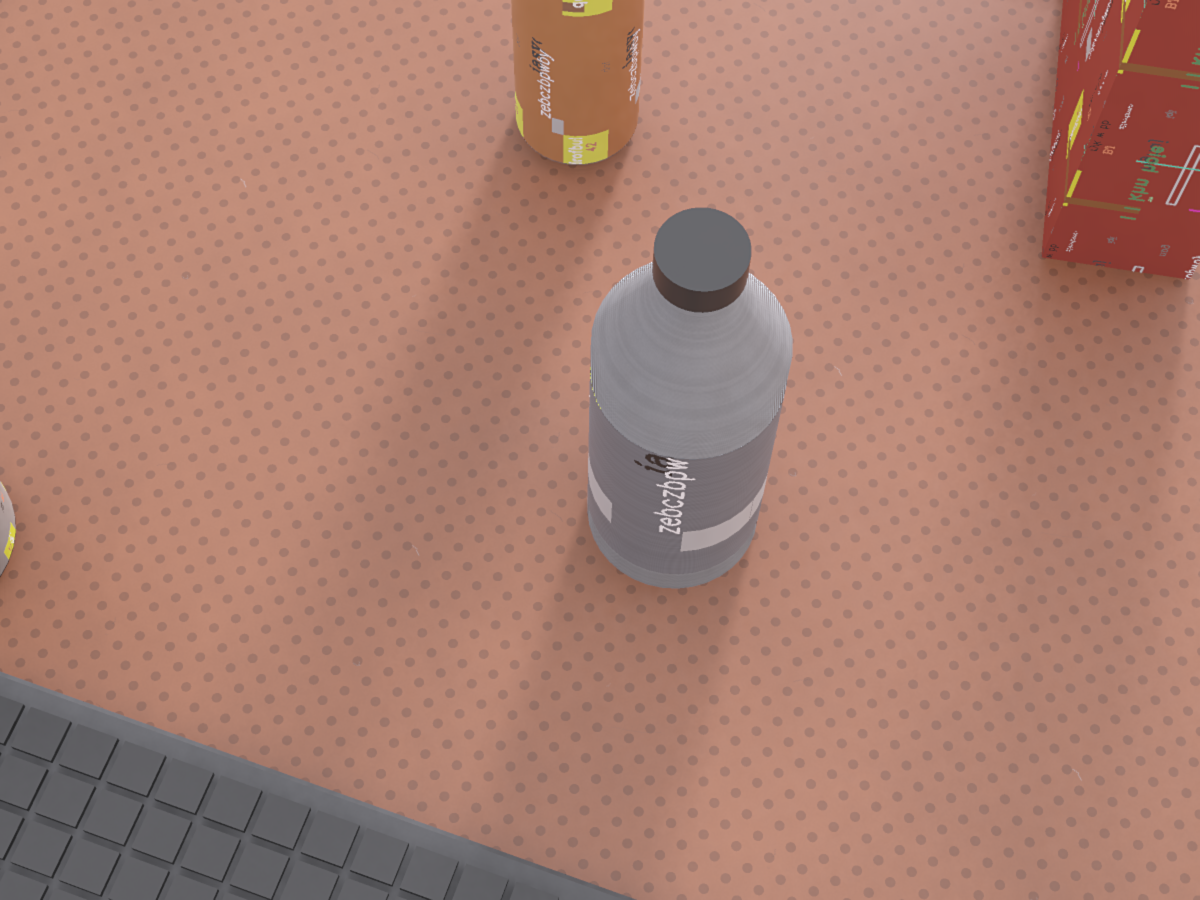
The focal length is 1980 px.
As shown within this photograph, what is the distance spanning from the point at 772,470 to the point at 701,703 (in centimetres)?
10.2

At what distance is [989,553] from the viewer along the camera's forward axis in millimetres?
774

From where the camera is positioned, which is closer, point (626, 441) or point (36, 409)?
point (626, 441)

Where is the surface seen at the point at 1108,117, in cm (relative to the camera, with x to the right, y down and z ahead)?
(19.0, -12.5, 74.0)

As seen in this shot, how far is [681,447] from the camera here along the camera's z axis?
65.3 cm

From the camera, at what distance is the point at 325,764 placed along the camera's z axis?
73.4cm

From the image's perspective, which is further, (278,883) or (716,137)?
(716,137)

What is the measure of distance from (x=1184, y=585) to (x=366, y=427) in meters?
0.328

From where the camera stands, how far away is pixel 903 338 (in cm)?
81.5

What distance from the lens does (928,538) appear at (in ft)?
2.548

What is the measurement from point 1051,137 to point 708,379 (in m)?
0.301

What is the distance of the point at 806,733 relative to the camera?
74.2 cm

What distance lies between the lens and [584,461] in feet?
2.589

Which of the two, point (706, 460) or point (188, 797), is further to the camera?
point (188, 797)

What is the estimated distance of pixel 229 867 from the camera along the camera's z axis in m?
0.703

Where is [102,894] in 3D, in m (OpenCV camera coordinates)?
(-0.176, 0.157, 0.698)

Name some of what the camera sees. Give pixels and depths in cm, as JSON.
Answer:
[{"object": "bottle", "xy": [684, 404], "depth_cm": 63.6}]
